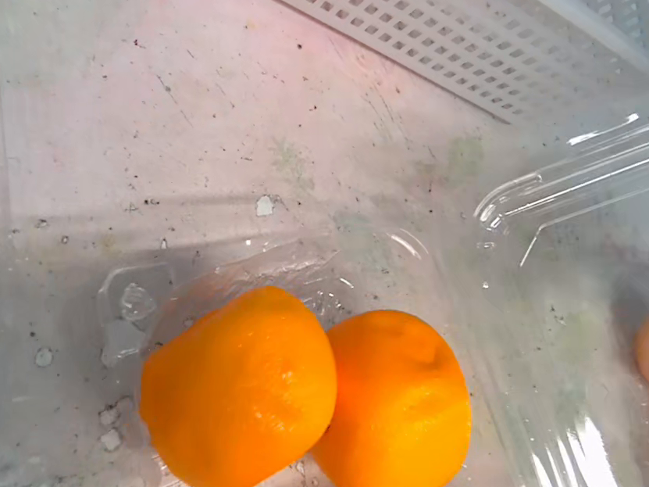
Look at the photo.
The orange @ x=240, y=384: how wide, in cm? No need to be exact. 7 centimeters
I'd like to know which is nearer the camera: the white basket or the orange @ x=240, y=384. the orange
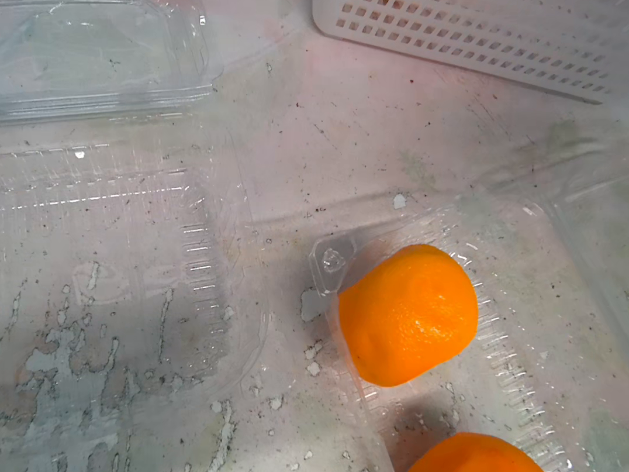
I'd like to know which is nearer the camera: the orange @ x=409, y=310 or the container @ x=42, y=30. the orange
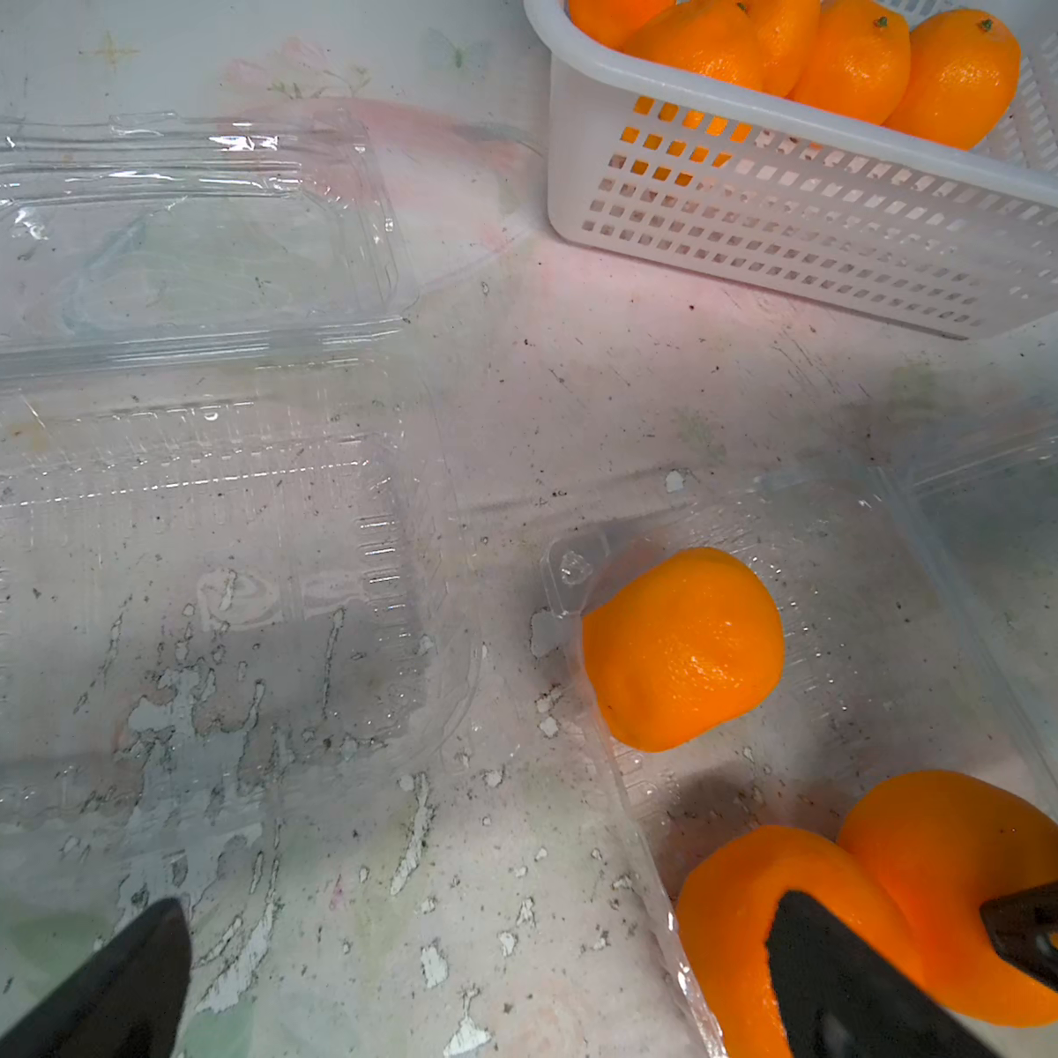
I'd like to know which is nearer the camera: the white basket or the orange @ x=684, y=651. the orange
